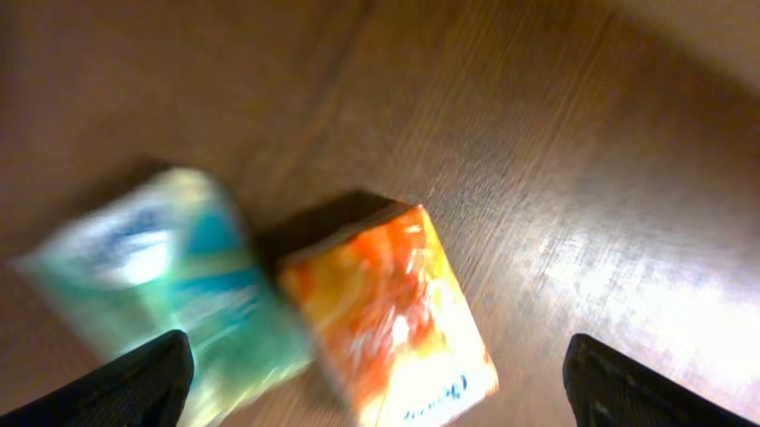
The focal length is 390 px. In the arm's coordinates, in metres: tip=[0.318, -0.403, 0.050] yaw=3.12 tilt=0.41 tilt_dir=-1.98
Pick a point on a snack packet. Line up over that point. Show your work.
Snack packet: pixel (371, 285)
Where the gripper would land: (361, 314)
Error right in the image ≈ 0.003 m
Error up in the image ≈ 0.010 m
Image right, in the arm's axes = (cos(yaw), sin(yaw)) = (cos(3.12), sin(3.12)) = (-1.000, 0.022)
Image up, in the arm's axes = (-sin(yaw), cos(yaw)) = (-0.022, -1.000)
Move = error right × image right + error up × image up = 0.003 × (-1.000, 0.022) + 0.010 × (-0.022, -1.000) = (-0.003, -0.010) m
Goal = tip + move = (0.318, -0.403) + (-0.003, -0.010) = (0.315, -0.413) m
Length of the move = √((-0.003)² + (-0.010)²) = 0.010 m
Already lined up (within 0.02 m)? 0.010 < 0.02, so yes
